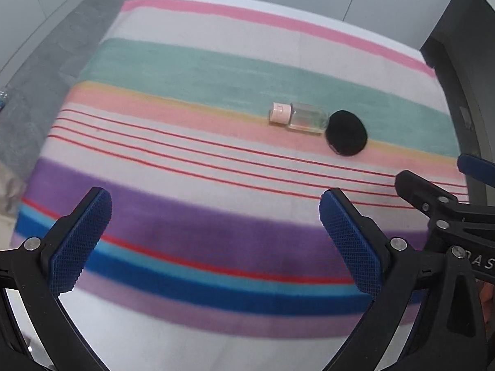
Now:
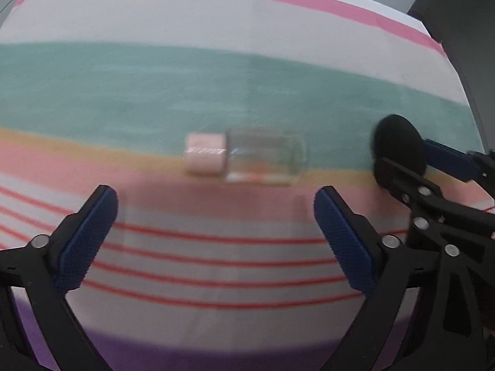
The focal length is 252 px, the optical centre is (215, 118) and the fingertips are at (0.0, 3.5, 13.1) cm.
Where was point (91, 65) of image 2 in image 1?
[206, 64]
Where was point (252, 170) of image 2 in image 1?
[302, 125]
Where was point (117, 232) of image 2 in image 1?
[233, 151]
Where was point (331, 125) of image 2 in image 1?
[343, 110]
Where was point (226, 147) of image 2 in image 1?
[291, 111]
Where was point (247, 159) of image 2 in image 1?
[299, 119]
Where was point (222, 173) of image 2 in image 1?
[288, 124]
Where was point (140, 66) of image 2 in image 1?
[238, 68]
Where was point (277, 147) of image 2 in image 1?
[314, 116]
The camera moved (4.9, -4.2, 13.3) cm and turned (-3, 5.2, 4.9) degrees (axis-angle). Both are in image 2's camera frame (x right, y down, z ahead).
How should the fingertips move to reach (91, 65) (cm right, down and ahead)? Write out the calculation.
Match in image 1: (206, 64)
Lens distortion: too large to triangulate
Estimated depth ≈ 16.8 cm
Right of the camera ≈ -9.2 cm
Down from the camera ≈ -3.9 cm
From the fingertips = (right, down, depth) - fingertips = (-9.2, -3.9, 16.8) - (0.0, 3.5, 13.1) = (-9.2, -7.4, 3.7) cm
If I closed now, would that point be between the fingertips? no
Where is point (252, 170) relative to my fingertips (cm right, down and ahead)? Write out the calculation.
Match in image 1: (302, 125)
Lens distortion: small
With the camera's turn undone = (302, 125) rotated by (3, -5.2, -4.9) degrees = (277, 105)
Shift in y = 105 - 170 = -65 px
Pixels from centre = 105 - 118 = -13 px
Depth = (focal length × move down - pixels from centre × move ahead) / shift = (252 × (-4.2) - (-13) × 13.3) / (-65) = (-1058.4 - (-172.9)) / (-65) = -885.5 / (-65) = 13.6 cm
Right of the camera = (x - centre x) × depth / focal length = (252 - 215) × 13.6 / 252 = 2.0 cm
Down from the camera = (y - centre y) × depth / focal length = (170 - 118) × 13.6 / 252 = 2.8 cm
From the fingertips = (right, down, depth) - fingertips = (2.0, 2.8, 13.6) - (0.0, 3.5, 13.1) = (2.0, -0.7, 0.5) cm
If I closed now, would that point be between the fingertips? maybe
